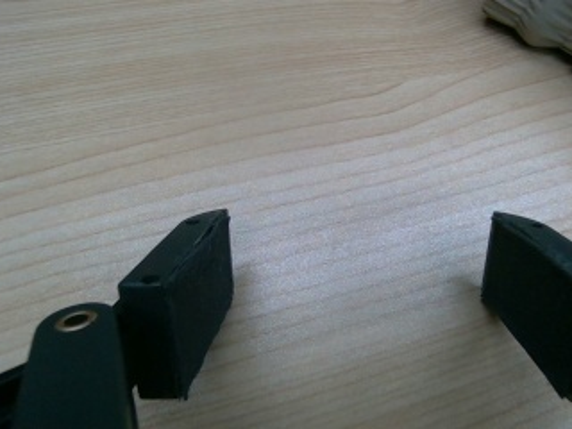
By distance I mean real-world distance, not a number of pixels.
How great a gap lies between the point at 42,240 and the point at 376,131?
0.363 feet

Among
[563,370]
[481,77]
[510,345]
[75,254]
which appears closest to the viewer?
[563,370]

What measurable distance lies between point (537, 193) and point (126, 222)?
13.0 centimetres

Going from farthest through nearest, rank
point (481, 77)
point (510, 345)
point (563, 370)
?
point (481, 77)
point (510, 345)
point (563, 370)

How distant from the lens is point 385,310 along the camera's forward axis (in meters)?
0.107

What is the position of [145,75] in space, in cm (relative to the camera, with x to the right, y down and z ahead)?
(-5.3, -5.3, 15.3)

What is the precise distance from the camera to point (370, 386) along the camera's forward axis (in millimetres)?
98

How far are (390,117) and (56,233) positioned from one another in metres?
0.114

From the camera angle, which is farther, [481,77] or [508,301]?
[481,77]

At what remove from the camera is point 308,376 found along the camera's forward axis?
0.101 m

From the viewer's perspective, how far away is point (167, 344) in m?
0.067

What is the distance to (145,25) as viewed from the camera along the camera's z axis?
16.9 centimetres

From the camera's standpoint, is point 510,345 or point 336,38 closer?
point 510,345

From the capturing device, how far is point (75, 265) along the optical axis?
118 millimetres

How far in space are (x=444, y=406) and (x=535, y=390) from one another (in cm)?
2.3

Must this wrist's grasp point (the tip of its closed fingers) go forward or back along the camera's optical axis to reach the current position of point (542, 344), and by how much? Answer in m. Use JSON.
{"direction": "back", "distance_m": 0.041}

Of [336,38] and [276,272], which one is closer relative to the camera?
[276,272]

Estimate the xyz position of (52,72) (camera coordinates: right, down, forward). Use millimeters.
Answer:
(-90, -55, 159)

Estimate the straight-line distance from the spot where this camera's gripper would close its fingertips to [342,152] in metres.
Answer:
0.032

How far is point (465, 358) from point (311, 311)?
1.69 inches

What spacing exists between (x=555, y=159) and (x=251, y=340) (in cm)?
11.4

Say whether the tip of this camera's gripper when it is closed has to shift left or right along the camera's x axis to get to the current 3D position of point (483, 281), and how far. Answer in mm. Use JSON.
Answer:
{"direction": "right", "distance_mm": 35}

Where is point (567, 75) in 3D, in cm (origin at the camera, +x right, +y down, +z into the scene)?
(11.1, -5.5, 14.2)

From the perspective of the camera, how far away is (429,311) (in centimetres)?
10.5

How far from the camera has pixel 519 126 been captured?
0.423 ft

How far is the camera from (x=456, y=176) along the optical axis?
121 mm

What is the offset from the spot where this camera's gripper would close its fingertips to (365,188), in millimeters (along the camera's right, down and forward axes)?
(5, -16, 9)
